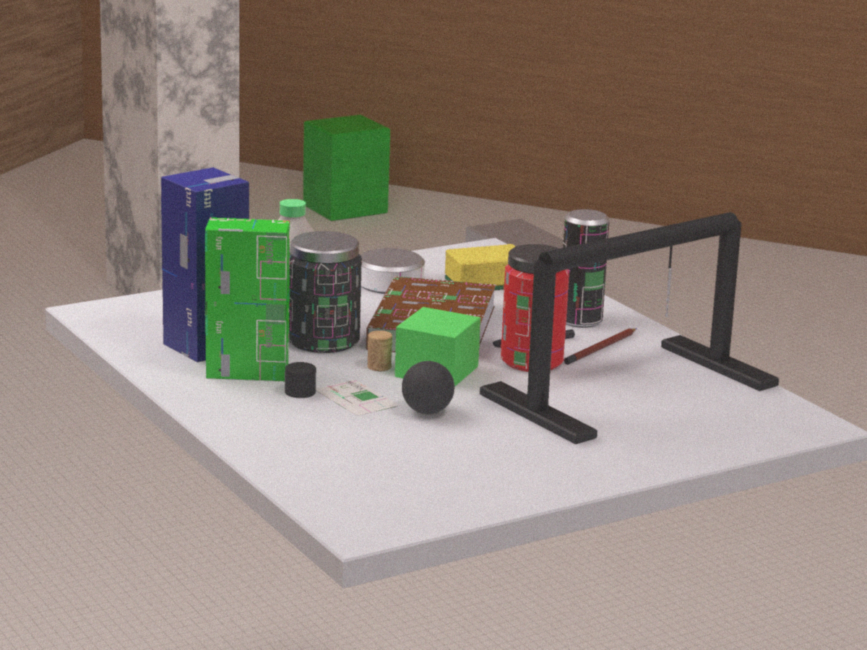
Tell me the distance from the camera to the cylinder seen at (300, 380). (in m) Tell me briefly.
Looks like 2.2 m.
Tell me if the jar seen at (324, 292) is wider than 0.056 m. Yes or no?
Yes
